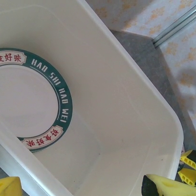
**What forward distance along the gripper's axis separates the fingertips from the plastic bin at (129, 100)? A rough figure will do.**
About 0.24 m

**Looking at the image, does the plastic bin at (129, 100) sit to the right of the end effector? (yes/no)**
Yes

